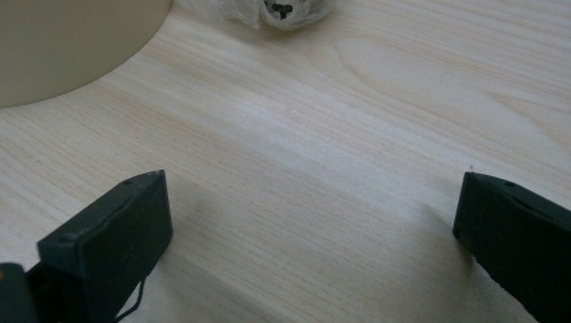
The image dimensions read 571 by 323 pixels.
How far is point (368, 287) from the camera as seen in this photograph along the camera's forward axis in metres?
0.089

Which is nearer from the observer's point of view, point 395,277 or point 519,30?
point 395,277

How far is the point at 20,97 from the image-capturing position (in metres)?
0.118

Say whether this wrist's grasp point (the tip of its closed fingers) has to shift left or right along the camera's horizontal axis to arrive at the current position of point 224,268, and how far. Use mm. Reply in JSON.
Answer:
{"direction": "left", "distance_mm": 28}

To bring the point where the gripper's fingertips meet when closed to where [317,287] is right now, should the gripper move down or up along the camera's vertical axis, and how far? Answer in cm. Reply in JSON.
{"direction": "down", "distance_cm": 3.2}

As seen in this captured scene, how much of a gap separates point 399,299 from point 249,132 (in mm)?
76

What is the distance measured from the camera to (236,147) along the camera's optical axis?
111 millimetres

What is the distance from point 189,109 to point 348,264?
0.277 ft

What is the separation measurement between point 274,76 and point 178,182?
0.060 metres

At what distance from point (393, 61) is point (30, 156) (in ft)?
0.502

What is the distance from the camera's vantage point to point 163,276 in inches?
3.57

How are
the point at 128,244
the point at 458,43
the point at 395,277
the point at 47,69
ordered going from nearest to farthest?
the point at 128,244, the point at 395,277, the point at 47,69, the point at 458,43

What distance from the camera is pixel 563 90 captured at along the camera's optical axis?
0.406 feet

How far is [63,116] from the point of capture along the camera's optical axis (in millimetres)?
118

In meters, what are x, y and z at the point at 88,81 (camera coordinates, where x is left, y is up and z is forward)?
(0.085, 0.034, 0.125)

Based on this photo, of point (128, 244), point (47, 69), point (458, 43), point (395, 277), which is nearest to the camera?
point (128, 244)

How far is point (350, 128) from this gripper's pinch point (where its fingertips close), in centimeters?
2.6

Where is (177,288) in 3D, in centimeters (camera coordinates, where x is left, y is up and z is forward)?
(3.3, -3.9, 8.9)

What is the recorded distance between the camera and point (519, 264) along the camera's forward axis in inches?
2.52

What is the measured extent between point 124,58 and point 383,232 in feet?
0.427

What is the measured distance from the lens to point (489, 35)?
139 mm

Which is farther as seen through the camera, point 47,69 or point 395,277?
point 47,69

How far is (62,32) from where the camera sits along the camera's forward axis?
0.107m

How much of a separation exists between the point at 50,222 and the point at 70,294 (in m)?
0.062

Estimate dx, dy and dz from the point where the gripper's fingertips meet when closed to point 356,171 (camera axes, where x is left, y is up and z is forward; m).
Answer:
(-0.017, 0.003, -0.006)

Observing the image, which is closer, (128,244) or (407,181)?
(128,244)

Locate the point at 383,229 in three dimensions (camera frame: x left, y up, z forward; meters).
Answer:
(-0.033, -0.023, 0.097)
